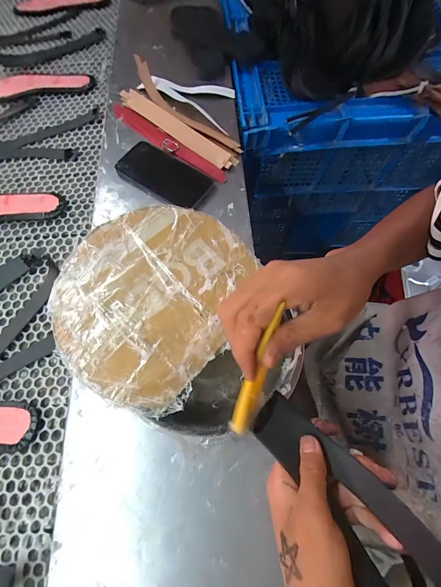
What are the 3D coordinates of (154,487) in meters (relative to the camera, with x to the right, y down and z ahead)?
(-0.072, 0.211, 0.292)

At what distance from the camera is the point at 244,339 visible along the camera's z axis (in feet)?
0.607

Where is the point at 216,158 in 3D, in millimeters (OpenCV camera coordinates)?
(-8, -222, 459)

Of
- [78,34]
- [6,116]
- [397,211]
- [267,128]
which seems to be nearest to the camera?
[397,211]

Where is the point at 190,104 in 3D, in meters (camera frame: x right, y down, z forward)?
(-0.054, -0.333, 0.496)

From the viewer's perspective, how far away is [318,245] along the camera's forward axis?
91.7cm

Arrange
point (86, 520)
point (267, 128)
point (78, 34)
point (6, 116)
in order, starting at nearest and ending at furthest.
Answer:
point (86, 520) → point (267, 128) → point (6, 116) → point (78, 34)

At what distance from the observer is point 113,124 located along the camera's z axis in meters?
0.501

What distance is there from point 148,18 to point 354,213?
65.7 cm

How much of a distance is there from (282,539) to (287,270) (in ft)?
0.659

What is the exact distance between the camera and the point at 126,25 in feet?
2.016

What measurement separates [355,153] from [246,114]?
9.65 inches

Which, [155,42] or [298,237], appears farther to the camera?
[298,237]

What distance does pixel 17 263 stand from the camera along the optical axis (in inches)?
16.63

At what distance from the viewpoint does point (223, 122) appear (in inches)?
19.58

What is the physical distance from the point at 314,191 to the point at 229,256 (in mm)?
467

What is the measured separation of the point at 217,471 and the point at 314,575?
0.137 meters

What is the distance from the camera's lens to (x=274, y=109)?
52.0 cm

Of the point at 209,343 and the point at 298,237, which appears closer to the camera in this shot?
the point at 209,343

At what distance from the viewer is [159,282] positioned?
1.002 feet

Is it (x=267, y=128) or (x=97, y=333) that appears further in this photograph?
(x=267, y=128)

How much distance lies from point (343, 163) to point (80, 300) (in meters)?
0.590

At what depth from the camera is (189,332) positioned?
287 millimetres
